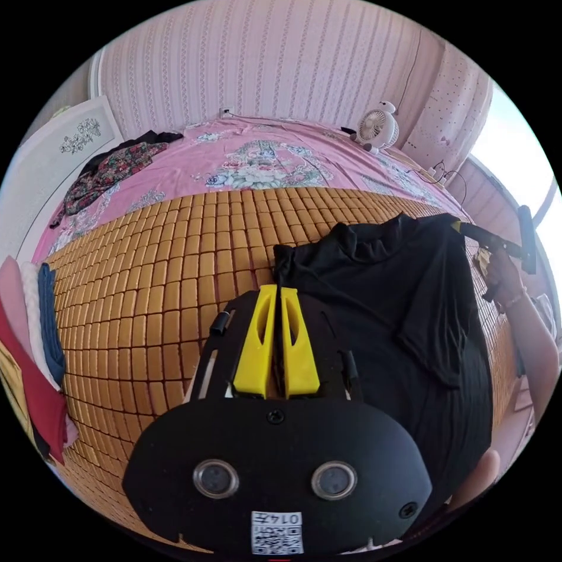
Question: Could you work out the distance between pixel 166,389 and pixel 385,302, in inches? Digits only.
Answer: 14.5

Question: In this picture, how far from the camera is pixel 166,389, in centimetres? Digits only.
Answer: 15.6

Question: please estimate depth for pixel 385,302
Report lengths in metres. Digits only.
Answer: 0.263

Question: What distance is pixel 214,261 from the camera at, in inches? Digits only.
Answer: 10.2

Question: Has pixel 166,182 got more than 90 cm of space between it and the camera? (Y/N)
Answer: N

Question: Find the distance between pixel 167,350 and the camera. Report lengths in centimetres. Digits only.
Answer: 18.1

